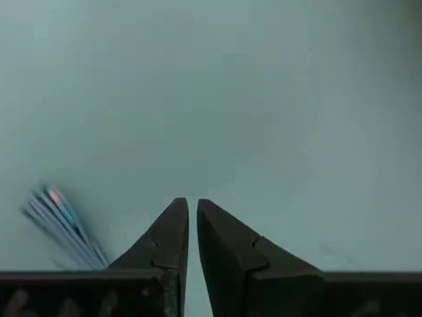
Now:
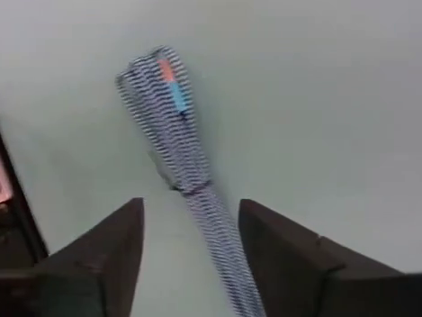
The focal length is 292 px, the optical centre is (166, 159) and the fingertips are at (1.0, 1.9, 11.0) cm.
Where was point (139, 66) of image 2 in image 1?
[36, 199]
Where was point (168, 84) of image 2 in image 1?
[59, 207]
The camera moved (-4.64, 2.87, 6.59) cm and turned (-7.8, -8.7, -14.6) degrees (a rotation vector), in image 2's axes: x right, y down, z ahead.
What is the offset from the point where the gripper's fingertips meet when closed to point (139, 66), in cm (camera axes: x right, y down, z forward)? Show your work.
Match in image 1: (36, 199)
Lens distortion: small
Without the rotation = (36, 199) rotated by (7.8, 8.7, 14.6) degrees = (85, 132)
Shift in y = 132 − 66 = 66 px
Pixels from centre = 132 − 159 = -27 px
Depth = (focal length × move down − pixels from centre × move ahead) / shift = (292 × 2.87 − (-27) × 6.59) / 66 = (838.04 − (-177.93)) / 66 = 1015.97 / 66 = 15.4 cm
Right of the camera = (x − centre x) × depth / focal length = (139 − 166) × 15.4 / 292 = -1.4 cm
Down from the camera = (y − centre y) × depth / focal length = (66 − 159) × 15.4 / 292 = -4.9 cm
Offset = (right, down, depth) − fingertips = (-1.4, -4.9, 15.4) − (1.0, 1.9, 11.0) = (-2.4, -6.8, 4.4) cm
Is that point where the fingertips would close? no
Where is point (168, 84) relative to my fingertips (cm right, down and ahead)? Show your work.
Match in image 1: (59, 207)
Lens distortion: small
Without the rotation = (59, 207) rotated by (7.8, 8.7, 14.6) degrees = (104, 144)
Shift in x = 104 − 168 = -64 px
Pixels from centre = 104 − 166 = -62 px
Depth = (focal length × move right − pixels from centre × move ahead) / shift = (292 × (-4.64) − (-62) × 6.59) / (-64) = (-1354.88 − (-408.58)) / (-64) = -946.3 / (-64) = 14.8 cm
Right of the camera = (x − centre x) × depth / focal length = (168 − 166) × 14.8 / 292 = 0.1 cm
Down from the camera = (y − centre y) × depth / focal length = (84 − 159) × 14.8 / 292 = -3.8 cm
Offset = (right, down, depth) − fingertips = (0.1, -3.8, 14.8) − (1.0, 1.9, 11.0) = (-0.9, -5.7, 3.8) cm
Is that point where the fingertips would close? no
